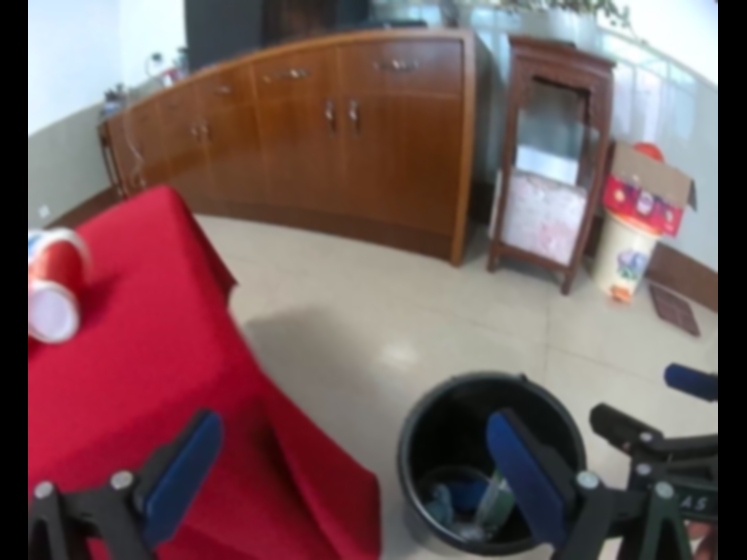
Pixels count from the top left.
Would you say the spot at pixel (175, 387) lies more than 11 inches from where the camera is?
Nope.

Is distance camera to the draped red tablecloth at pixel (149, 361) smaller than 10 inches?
Yep.

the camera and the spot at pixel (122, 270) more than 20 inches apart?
Nope.

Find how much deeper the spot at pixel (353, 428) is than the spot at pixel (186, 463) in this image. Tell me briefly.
Roughly 20.5 inches.

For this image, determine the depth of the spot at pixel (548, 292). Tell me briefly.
38.1 inches.

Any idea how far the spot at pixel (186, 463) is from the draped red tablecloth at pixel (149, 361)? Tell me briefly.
Somewhere around 4.3 inches.

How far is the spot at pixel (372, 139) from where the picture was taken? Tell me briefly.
38.2 inches or so.

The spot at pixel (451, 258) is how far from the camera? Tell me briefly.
I'd estimate 42.2 inches.

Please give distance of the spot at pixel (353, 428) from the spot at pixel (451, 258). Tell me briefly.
Best guess: 26.7 inches.

